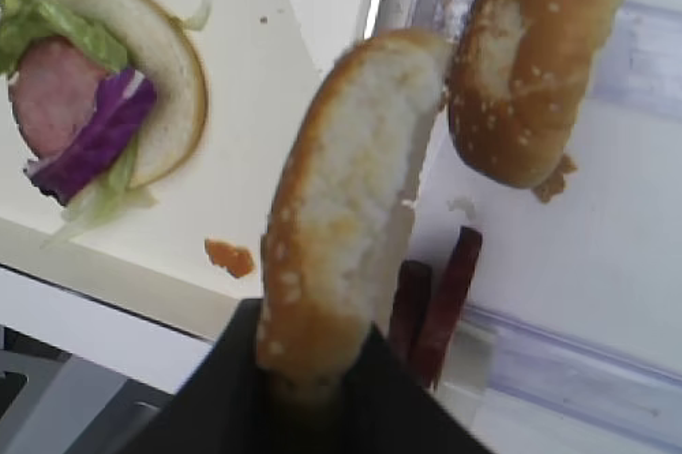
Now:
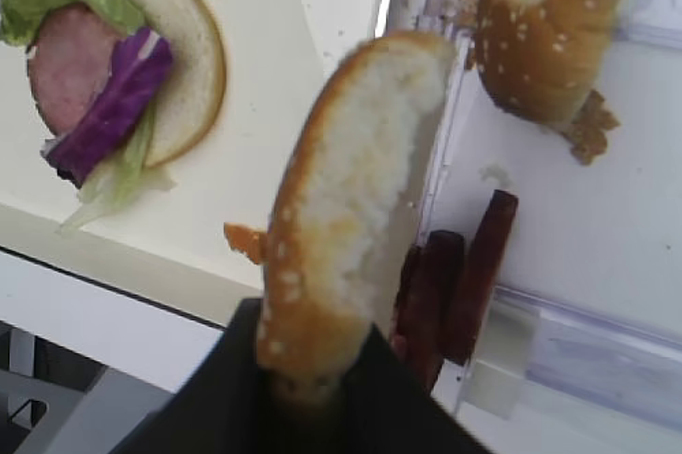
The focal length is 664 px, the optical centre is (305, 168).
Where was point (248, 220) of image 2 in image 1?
[229, 237]
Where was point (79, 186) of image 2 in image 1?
[64, 204]
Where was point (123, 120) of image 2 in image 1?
[108, 151]
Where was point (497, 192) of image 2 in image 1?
[463, 229]
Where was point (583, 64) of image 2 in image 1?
[545, 156]
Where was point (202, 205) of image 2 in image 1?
[185, 222]
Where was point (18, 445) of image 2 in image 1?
[0, 416]
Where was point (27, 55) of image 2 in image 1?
[9, 81]
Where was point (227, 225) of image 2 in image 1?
[208, 241]
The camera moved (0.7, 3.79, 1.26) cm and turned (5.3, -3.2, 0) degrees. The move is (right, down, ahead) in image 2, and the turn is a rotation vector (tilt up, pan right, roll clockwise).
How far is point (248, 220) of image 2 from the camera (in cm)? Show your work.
In image 1: (229, 237)
Lens distortion: small
Corrected for the turn = (229, 237) rotated by (-5.3, 3.2, 0) degrees = (266, 299)
Shift in y = 299 - 220 = 79 px
Pixels from centre = 299 - 168 = 131 px
Depth = (focal length * move down - pixels from centre * move ahead) / shift = (664 * 3.79 - 131 * 1.26) / 79 = (2516.56 - 165.06) / 79 = 2351.5 / 79 = 29.8 cm
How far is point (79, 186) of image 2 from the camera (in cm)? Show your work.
In image 1: (64, 204)
Lens distortion: small
Corrected for the turn = (64, 204) rotated by (-5.3, 3.2, 0) degrees = (103, 265)
Shift in y = 265 - 186 = 79 px
Pixels from centre = 265 - 168 = 97 px
Depth = (focal length * move down - pixels from centre * move ahead) / shift = (664 * 3.79 - 97 * 1.26) / 79 = (2516.56 - 122.22) / 79 = 2394.34 / 79 = 30.3 cm
